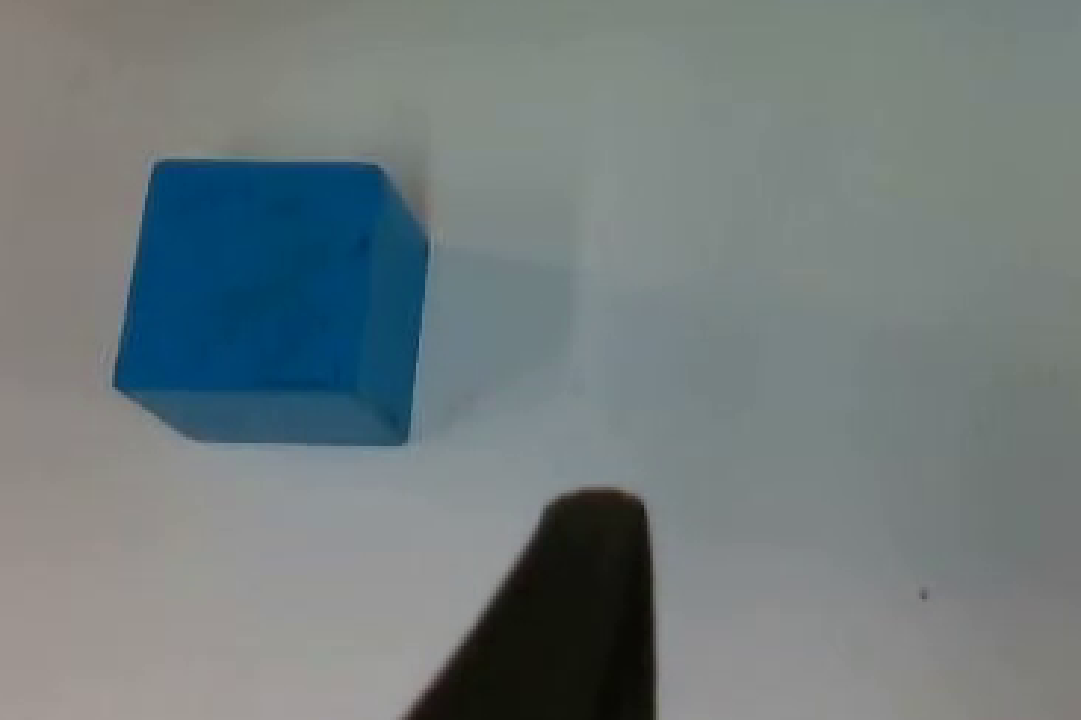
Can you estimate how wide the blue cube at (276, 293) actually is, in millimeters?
roughly 64mm
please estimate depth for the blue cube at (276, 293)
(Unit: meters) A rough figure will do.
Approximately 0.36m.
